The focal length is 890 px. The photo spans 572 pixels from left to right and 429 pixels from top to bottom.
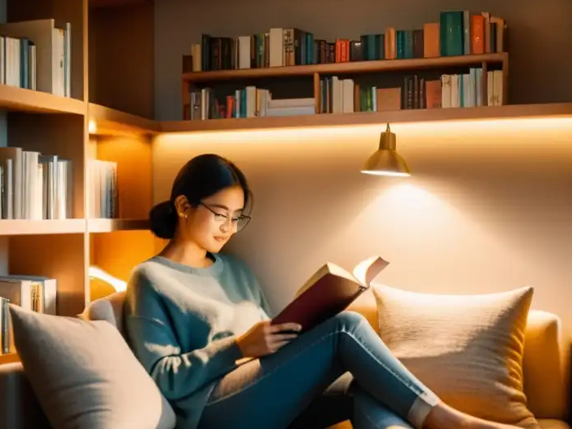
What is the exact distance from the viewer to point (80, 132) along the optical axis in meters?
3.68

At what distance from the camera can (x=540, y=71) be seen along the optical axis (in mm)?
3747

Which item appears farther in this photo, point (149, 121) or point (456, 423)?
point (149, 121)

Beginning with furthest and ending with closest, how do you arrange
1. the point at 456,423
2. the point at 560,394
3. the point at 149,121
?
the point at 149,121
the point at 560,394
the point at 456,423

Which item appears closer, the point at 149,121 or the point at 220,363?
the point at 220,363

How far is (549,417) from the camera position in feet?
11.0

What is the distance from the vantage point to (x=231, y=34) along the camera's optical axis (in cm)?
423

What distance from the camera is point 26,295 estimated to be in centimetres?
351

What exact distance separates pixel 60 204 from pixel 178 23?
3.97ft

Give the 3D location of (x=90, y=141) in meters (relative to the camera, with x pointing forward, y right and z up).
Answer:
(4.27, -0.94, 0.35)

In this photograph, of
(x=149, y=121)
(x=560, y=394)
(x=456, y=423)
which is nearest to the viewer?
(x=456, y=423)

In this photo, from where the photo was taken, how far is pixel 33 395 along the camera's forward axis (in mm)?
2904

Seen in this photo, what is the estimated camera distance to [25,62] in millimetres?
3499

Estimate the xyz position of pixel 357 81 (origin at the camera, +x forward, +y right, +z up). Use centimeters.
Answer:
(402, 32, 60)

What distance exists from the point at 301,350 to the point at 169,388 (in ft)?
1.55

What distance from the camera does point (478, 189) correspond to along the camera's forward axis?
12.5 feet

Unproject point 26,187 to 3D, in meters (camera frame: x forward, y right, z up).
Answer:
(3.45, -1.01, 0.10)

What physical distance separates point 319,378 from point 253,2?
77.1 inches

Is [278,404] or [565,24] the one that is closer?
[278,404]

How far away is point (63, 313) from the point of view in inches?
146

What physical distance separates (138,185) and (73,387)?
5.52ft

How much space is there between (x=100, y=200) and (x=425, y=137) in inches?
57.1

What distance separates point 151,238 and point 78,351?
1.53 meters
